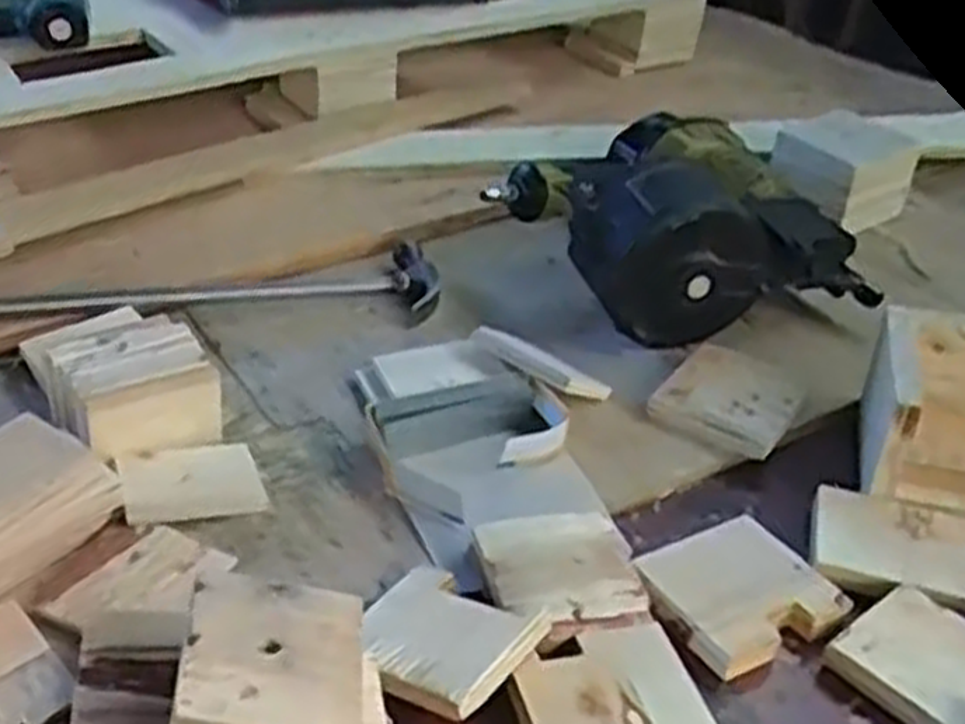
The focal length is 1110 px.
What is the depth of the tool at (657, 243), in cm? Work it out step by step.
Opposite edges: (481, 192), (883, 298)
Physical span across the line of sight ≈ 33.5 cm
Span in pixels = √((883 - 481)² + (298 - 192)²) = 416 px
Distance from the camera = focal length · physical span / span in pixels = 1110 · 33.5 / 416 = 89.4 cm
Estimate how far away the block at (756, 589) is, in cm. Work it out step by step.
Opposite edges: (634, 560), (852, 609)
Physical span across the line of sight ≈ 13.0 cm
Span in pixels = √((852 - 634)² + (609 - 560)²) = 223 px
Distance from the camera = focal length · physical span / span in pixels = 1110 · 13.0 / 223 = 64.7 cm
